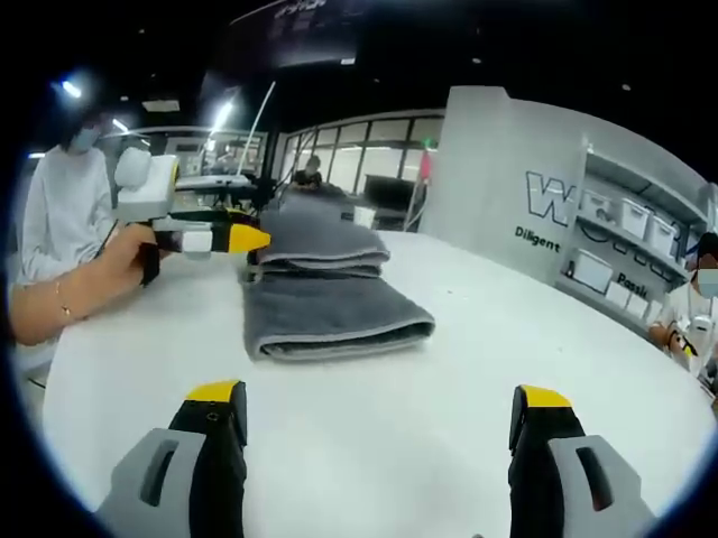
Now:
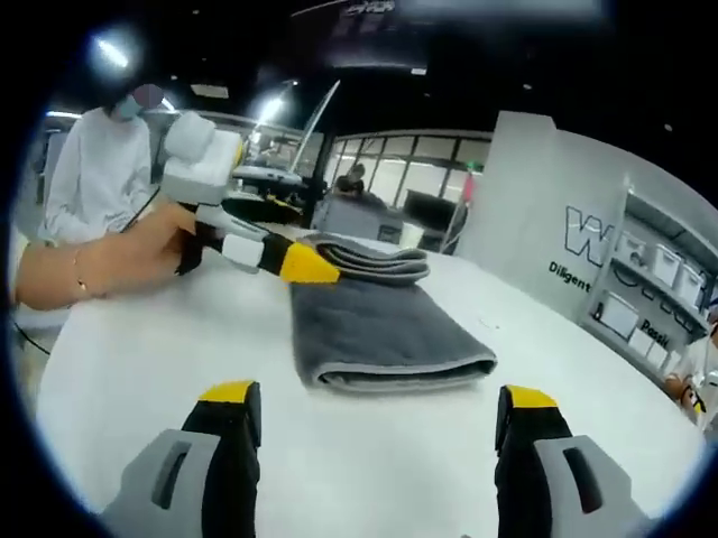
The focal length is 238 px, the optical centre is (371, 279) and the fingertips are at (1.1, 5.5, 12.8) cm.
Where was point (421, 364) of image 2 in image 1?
[351, 331]
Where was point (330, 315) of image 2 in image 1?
[272, 298]
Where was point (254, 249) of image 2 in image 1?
[206, 238]
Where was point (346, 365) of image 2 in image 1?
[282, 337]
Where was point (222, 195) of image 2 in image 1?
[169, 208]
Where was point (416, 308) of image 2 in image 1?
[359, 282]
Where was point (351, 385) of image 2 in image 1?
[289, 354]
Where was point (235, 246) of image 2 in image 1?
[191, 240]
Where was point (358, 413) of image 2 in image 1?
[299, 378]
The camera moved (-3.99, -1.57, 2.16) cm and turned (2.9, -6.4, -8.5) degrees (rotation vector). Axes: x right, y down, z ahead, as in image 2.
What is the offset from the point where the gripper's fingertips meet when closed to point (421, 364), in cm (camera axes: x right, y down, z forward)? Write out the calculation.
In image 1: (351, 331)
Lens distortion: small
Without the rotation = (351, 331) rotated by (-2.9, 6.4, 8.5) degrees = (369, 342)
Disparity in x = 369 - 421 = -52 px
Pixels from centre = 369 - 371 = -2 px
Depth = (focal length * move right - pixels from centre * move ahead) / disparity = (238 * (-3.99) - (-2) * 2.16) / (-52) = (-949.62 - (-4.32)) / (-52) = -945.3 / (-52) = 18.2 cm
Right of the camera ≈ 4.0 cm
Down from the camera ≈ 7.0 cm
From the fingertips = (right, down, depth) - fingertips = (4.0, 7.0, 18.2) - (1.1, 5.5, 12.8) = (2.9, 1.5, 5.4) cm
If I closed now, would that point be between the fingertips? no
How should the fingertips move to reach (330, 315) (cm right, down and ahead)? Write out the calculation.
In image 1: (272, 298)
Lens distortion: too large to triangulate
Depth by eye ≈ 22.4 cm
Right of the camera ≈ -4.0 cm
Down from the camera ≈ 3.5 cm
From the fingertips = (right, down, depth) - fingertips = (-4.0, 3.5, 22.4) - (1.1, 5.5, 12.8) = (-5.1, -2.0, 9.6) cm
If I closed now, would that point be between the fingertips? no
